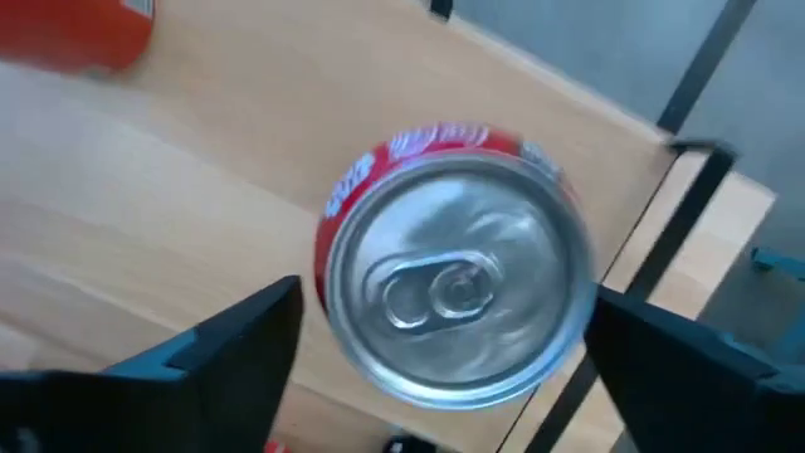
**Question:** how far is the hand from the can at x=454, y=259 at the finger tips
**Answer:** 27 millimetres

